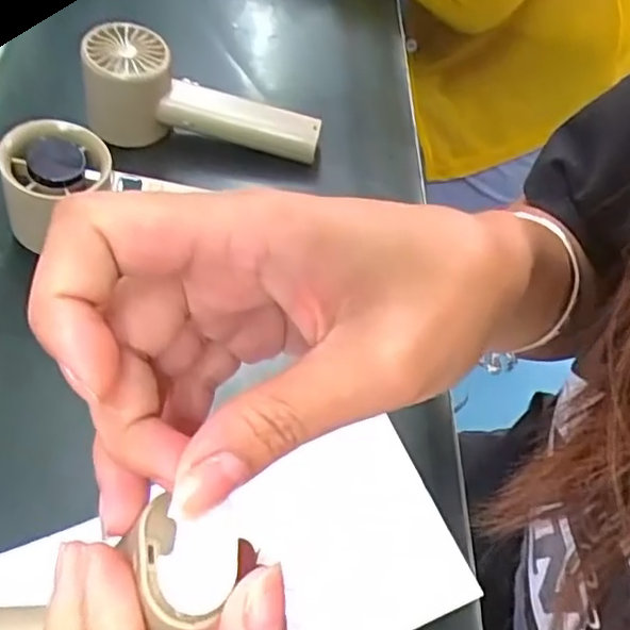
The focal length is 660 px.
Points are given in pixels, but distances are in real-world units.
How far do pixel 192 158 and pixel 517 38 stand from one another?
368 mm

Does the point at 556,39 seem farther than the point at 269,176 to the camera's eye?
Yes

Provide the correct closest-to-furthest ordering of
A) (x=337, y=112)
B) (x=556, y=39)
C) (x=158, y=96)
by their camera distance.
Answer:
(x=158, y=96)
(x=337, y=112)
(x=556, y=39)

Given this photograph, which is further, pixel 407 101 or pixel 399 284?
pixel 407 101

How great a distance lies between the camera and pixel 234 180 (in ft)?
1.529

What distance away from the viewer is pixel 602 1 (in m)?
0.622

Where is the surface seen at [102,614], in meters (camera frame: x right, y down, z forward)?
(-0.047, 0.066, 0.146)

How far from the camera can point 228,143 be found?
0.448m

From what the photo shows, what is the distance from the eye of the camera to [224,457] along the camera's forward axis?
154mm

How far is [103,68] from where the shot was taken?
1.341 feet

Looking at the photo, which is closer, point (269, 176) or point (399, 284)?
point (399, 284)

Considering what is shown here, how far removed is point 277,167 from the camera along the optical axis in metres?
0.456

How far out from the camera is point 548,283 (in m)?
0.276

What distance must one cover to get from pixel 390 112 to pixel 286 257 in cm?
38.1

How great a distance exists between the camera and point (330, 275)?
153 millimetres

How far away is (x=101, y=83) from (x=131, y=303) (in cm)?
30.5

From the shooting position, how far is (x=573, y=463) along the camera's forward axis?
0.732 feet

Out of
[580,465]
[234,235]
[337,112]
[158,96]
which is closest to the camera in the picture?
[234,235]

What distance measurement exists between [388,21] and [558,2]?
0.522 ft

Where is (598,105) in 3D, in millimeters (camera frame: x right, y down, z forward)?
(123, -91, 287)

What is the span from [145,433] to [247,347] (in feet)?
0.149

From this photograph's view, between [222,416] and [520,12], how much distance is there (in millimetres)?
563

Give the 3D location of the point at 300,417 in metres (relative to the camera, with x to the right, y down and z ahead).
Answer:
(-0.003, 0.024, 0.155)
